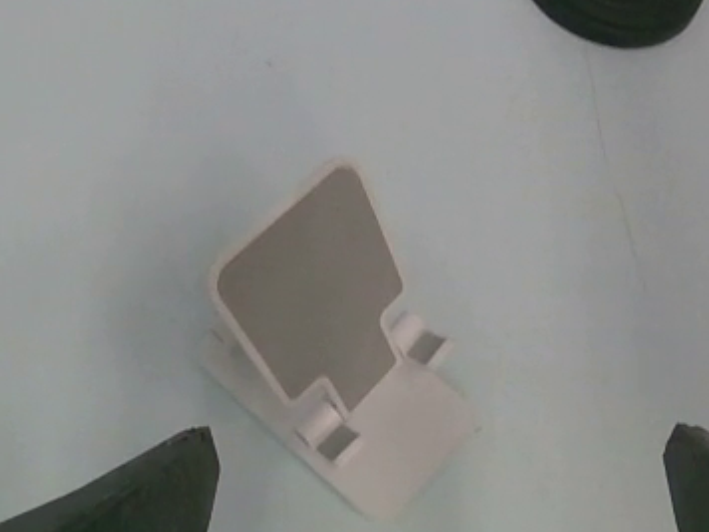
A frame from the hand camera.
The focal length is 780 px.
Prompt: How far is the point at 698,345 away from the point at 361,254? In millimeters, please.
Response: 194

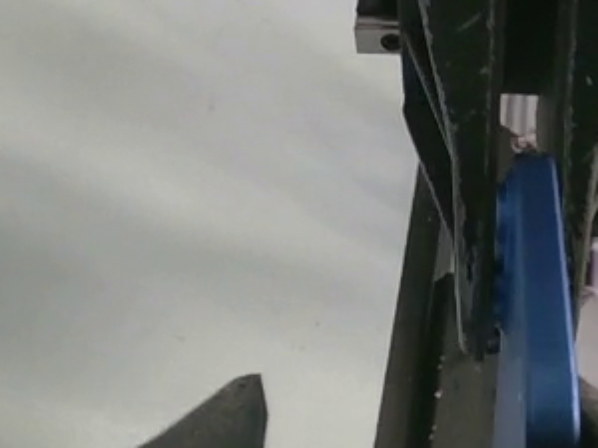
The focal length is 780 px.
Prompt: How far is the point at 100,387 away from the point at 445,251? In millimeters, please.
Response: 273

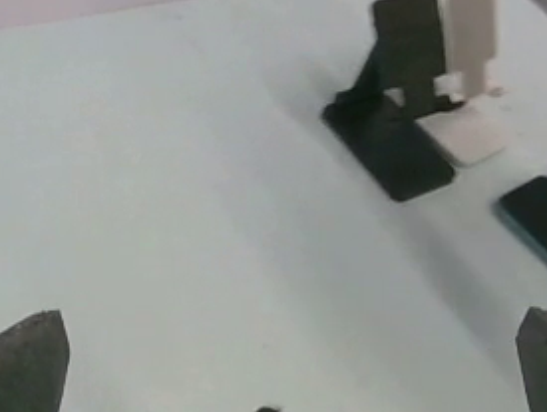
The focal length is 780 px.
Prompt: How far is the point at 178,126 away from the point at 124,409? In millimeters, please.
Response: 250

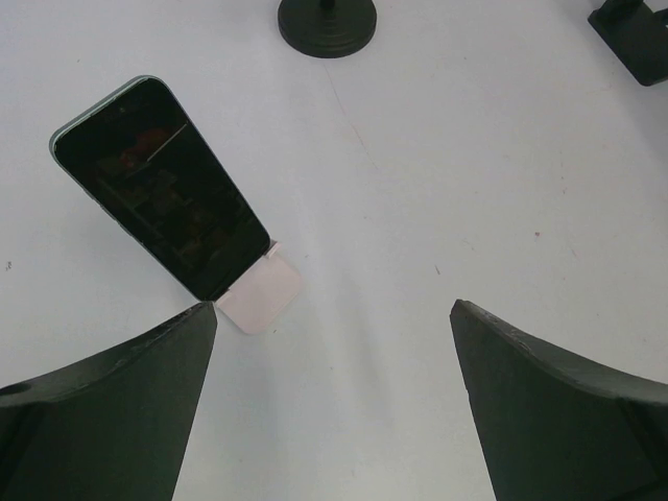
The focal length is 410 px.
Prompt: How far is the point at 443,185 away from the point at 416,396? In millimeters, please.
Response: 199

